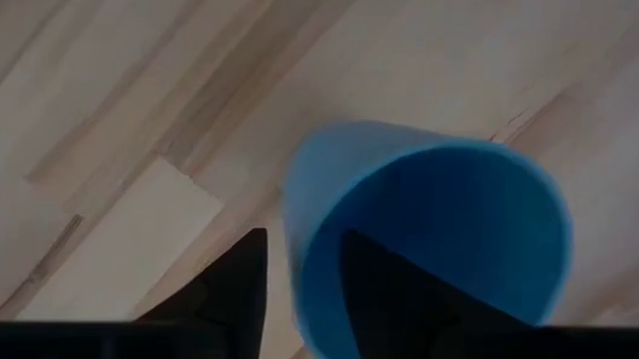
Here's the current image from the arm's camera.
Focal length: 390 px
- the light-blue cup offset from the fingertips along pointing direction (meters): 0.025
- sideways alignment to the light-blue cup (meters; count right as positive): 0.060
